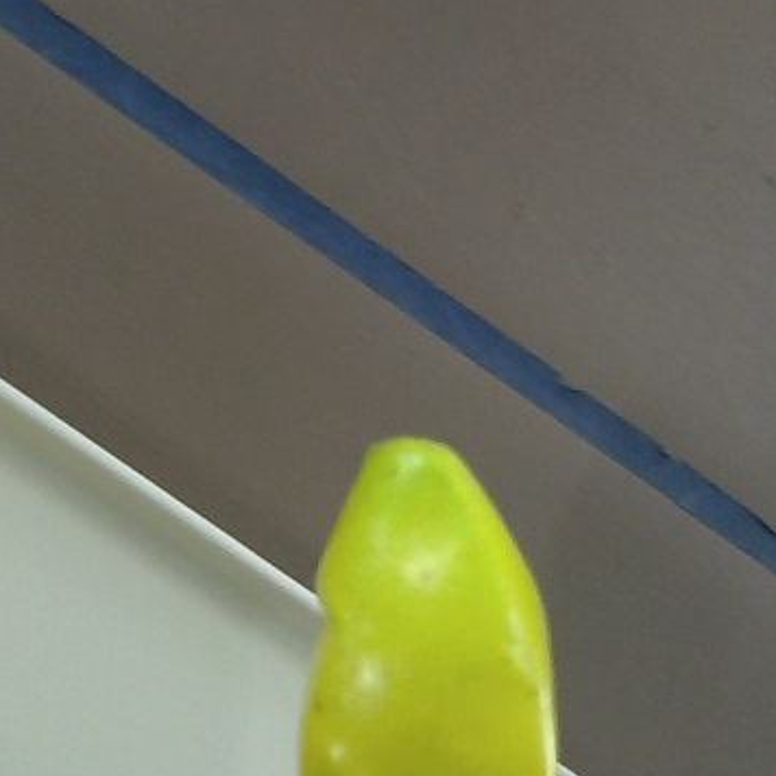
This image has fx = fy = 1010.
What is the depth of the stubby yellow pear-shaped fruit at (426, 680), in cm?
14.6
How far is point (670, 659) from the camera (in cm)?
25.0
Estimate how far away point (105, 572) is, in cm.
21.1
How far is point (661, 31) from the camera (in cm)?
26.1
